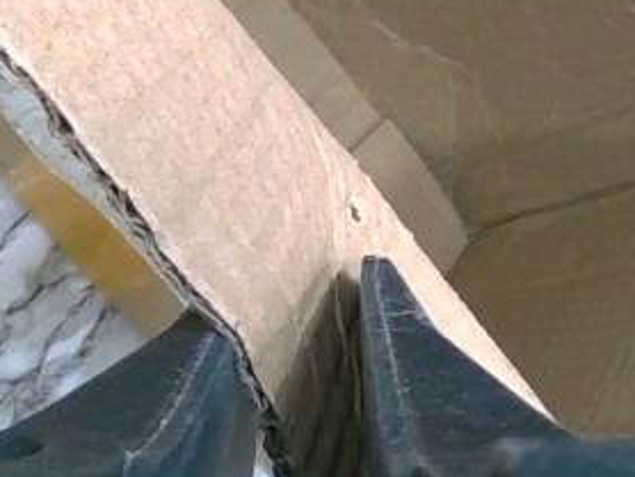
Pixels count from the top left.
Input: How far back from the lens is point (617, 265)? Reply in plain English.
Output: Looks like 0.317 m.
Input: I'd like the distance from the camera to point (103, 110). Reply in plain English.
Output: Its depth is about 0.111 m.
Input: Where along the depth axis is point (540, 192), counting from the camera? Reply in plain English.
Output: About 0.369 m.
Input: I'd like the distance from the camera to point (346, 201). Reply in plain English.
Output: Around 0.148 m.
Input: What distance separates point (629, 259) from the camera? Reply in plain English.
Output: Approximately 0.315 m.
